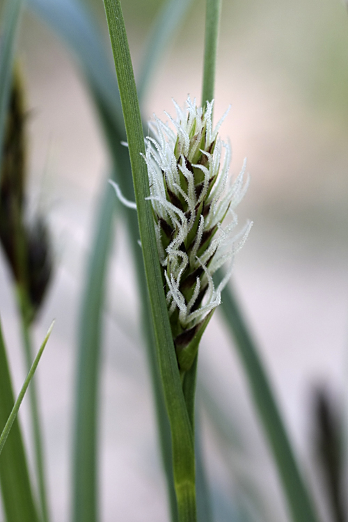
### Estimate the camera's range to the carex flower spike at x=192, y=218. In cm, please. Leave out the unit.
5.2

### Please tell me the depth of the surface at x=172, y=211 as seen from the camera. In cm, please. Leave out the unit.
5.2

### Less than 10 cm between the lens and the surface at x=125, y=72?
Yes.

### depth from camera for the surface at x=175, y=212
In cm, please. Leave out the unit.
5.2

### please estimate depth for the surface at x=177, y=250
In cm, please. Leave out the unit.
5.2

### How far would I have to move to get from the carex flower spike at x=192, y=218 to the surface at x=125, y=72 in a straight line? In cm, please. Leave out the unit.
1.0

